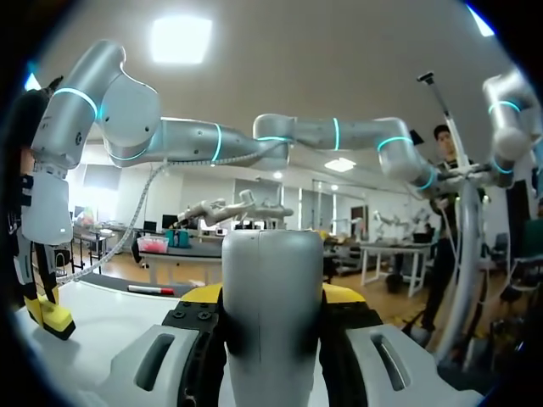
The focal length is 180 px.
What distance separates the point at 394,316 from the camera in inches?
57.82

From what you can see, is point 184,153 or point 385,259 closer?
point 184,153

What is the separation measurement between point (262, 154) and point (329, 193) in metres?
4.820

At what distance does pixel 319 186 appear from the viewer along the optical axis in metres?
4.796

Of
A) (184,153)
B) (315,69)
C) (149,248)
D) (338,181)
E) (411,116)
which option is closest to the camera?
(184,153)

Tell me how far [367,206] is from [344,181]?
3.198ft

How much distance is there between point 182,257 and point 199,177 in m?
3.603

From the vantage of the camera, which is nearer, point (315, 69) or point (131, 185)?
point (315, 69)

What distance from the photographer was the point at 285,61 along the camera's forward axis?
1429 millimetres

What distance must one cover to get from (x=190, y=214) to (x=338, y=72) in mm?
2113

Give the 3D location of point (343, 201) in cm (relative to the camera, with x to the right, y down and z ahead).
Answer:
(196.5, -25.1, 500.0)

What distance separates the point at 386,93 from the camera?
161.6 cm

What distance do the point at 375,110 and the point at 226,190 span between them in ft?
12.631

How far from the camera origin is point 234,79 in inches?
66.89

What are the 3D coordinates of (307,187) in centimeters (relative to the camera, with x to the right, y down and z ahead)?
(87.7, -61.4, 490.8)

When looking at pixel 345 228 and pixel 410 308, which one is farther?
pixel 345 228

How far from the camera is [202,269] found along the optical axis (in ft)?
10.756

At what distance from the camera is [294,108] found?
226.2 centimetres

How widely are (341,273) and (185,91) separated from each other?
4.600m

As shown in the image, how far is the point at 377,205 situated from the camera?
423.8 centimetres

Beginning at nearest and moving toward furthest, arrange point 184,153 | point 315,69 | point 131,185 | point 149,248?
1. point 184,153
2. point 149,248
3. point 315,69
4. point 131,185

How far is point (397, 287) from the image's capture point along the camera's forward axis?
8.014ft

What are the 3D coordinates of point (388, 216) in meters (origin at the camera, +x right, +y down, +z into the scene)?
(2.619, 0.156, 3.615)
